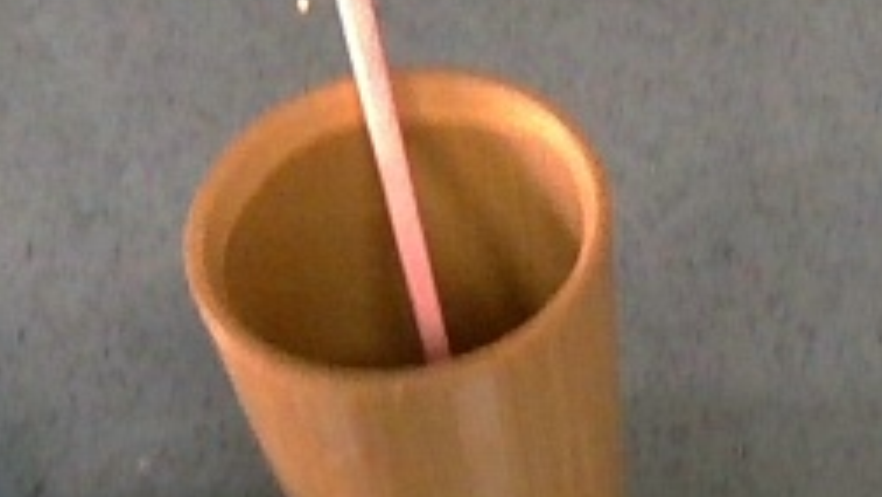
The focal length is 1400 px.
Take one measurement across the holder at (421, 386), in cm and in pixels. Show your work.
Physical size ≈ 7.2 cm
Opposite edges: (237, 384), (615, 367)
Apparent size = √((615 - 237)² + (384 - 367)²) = 378 px
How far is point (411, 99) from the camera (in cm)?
28.3
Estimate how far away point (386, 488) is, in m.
0.262
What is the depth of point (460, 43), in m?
0.481
